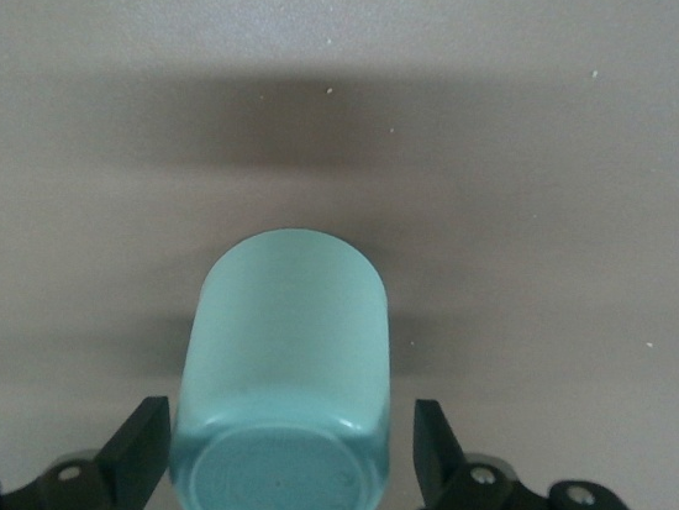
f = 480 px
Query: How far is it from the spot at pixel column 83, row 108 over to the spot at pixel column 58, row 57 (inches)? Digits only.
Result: 0.7
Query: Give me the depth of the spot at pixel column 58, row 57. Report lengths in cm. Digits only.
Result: 15.0
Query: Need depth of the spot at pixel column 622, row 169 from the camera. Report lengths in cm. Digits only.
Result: 17.4
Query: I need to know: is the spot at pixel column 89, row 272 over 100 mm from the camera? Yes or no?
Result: Yes
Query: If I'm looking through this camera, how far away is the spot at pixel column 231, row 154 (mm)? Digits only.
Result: 165
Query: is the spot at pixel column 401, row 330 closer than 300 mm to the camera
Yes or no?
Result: Yes
